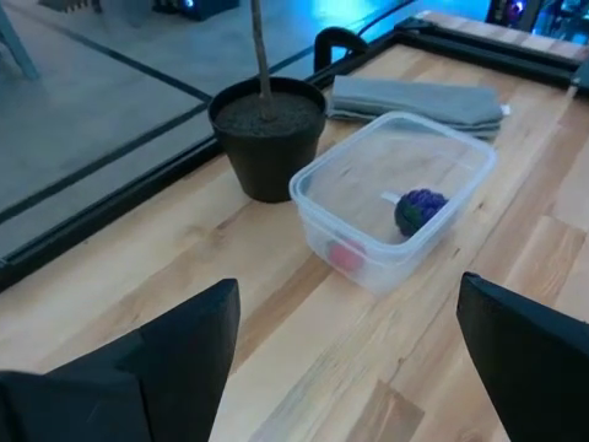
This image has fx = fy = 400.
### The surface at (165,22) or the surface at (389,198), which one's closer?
The nearer one is the surface at (389,198).

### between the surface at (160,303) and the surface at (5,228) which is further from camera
The surface at (5,228) is farther.

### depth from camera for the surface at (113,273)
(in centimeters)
Somewhere near 38.7 cm.

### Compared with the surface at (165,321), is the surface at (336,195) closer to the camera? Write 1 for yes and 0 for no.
0

